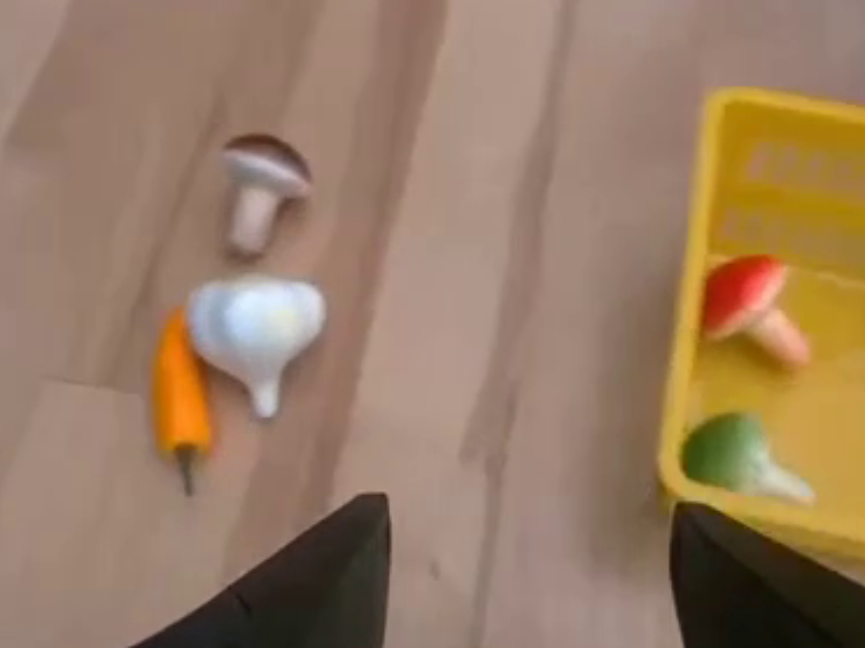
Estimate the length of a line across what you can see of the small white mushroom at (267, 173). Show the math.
Physical size ≈ 2.9 cm
Edge pixels: (266, 135), (271, 233)
Size in the image = √((271 − 266)² + (233 − 135)²) = 98 px
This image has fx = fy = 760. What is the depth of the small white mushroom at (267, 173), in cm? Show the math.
Distance = focal length × physical size / size in the image = 760 × 2.9 / 98 = 22.5 cm
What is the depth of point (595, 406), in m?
0.224
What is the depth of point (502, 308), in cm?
23.6
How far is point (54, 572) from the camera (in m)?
0.206
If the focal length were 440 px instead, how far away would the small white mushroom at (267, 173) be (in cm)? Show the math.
Distance = focal length × physical size / size in the image = 440 × 2.9 / 98 = 13.0 cm
